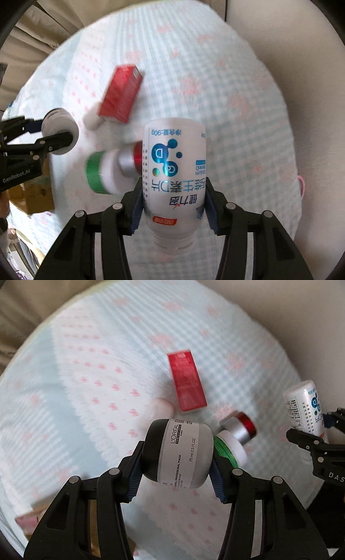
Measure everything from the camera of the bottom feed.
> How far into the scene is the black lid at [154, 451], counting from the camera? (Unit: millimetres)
93 mm
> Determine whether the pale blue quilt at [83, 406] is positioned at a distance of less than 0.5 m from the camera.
yes
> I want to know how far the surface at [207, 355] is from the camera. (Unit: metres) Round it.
0.27 m
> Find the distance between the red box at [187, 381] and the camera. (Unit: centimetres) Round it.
22 cm
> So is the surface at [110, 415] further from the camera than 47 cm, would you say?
no
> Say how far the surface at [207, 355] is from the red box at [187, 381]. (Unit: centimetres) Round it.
10 cm
